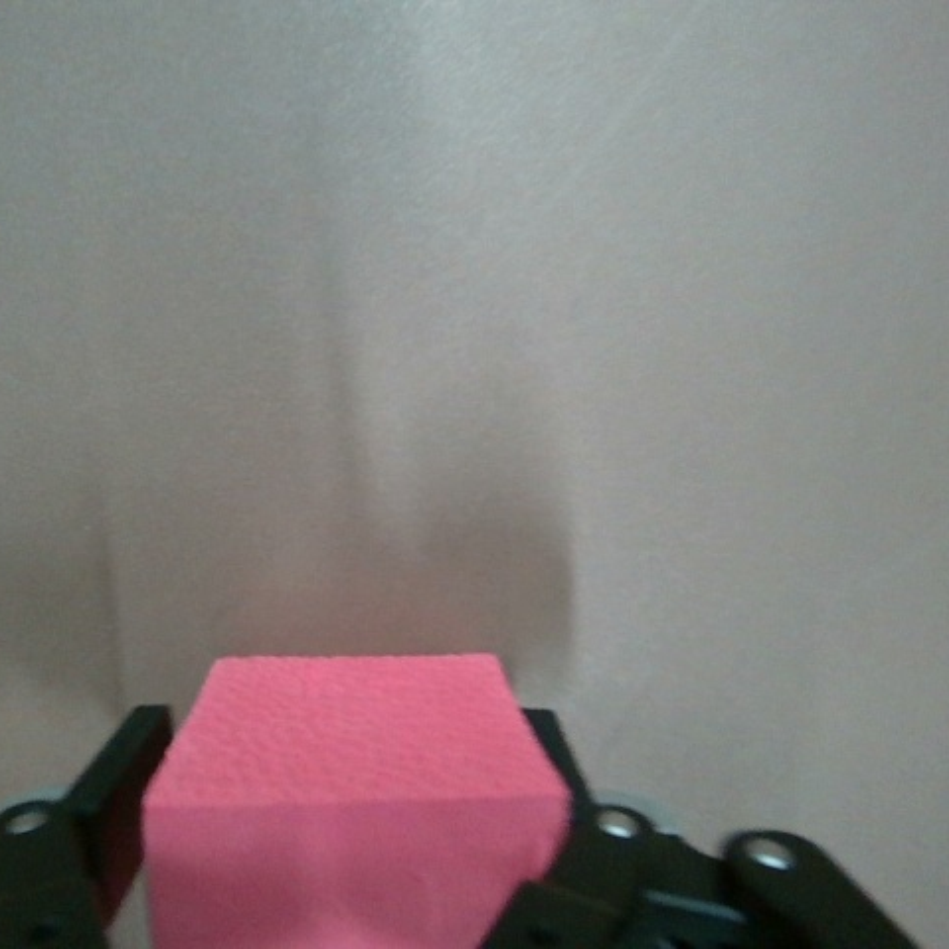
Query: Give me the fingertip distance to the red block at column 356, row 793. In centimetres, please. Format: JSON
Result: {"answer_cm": 6.4}
